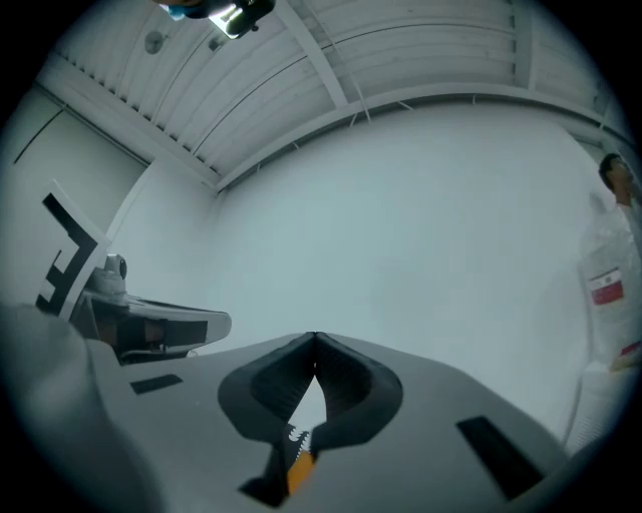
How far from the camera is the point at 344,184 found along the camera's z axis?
31.72 inches

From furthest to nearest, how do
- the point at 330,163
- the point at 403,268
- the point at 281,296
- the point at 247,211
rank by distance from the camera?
the point at 247,211
the point at 330,163
the point at 281,296
the point at 403,268

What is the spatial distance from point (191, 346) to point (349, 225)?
0.69 meters

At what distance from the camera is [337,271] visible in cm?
63.6

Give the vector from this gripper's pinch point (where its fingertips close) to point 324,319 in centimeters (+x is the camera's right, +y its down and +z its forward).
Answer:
(2.8, 19.1, 47.6)

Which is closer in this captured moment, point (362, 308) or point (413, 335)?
point (413, 335)

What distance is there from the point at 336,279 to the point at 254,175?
59.51 inches

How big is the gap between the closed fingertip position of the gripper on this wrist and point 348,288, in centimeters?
49.9

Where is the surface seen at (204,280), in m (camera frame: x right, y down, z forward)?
(-1.019, 0.194, 1.152)

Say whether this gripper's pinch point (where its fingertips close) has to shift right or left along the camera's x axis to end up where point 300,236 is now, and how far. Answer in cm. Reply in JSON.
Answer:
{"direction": "left", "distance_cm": 9.4}

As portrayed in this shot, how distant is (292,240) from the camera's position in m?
0.82

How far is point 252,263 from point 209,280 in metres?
0.57

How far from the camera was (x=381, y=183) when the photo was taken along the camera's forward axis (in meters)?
0.70

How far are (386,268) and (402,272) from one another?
2.41 inches

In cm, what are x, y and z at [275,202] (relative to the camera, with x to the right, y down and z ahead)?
(-31.9, -40.2, 104.3)

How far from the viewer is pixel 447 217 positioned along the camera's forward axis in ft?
1.59

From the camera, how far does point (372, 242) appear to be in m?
0.61

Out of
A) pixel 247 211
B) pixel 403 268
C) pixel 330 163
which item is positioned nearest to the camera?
pixel 403 268

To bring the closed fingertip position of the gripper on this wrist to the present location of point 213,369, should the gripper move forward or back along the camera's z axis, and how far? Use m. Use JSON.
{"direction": "back", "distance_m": 0.056}

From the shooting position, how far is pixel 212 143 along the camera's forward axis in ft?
4.11

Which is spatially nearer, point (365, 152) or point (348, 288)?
point (348, 288)

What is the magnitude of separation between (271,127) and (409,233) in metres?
1.58

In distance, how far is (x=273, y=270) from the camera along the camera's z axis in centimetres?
80.4

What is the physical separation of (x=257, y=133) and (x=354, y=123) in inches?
37.77

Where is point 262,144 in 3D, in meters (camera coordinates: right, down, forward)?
(-0.608, -1.214, 1.345)

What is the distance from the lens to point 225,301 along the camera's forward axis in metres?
0.91

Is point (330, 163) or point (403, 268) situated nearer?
point (403, 268)
